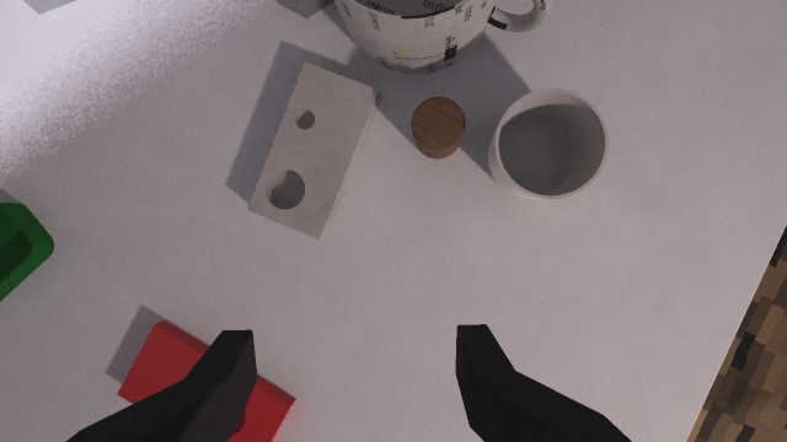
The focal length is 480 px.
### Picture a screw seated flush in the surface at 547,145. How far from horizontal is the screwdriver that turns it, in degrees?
90

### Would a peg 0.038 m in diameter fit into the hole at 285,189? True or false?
False.

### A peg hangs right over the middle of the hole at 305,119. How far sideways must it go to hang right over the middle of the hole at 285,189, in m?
0.046

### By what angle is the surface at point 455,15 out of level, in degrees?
90

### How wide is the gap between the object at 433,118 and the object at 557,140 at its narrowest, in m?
0.017

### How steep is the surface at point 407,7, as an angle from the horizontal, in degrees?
0

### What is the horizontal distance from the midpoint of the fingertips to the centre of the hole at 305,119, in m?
0.115

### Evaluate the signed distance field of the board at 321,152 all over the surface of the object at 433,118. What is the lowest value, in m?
0.028

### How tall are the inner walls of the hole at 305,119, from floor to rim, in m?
0.007

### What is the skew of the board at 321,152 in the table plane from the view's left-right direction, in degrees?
68

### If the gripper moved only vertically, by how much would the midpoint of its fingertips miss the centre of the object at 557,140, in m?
0.112

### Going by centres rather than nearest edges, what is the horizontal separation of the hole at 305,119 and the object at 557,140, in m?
0.144

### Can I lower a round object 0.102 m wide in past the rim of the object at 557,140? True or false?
False.

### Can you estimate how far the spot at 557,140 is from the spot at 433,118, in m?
0.086

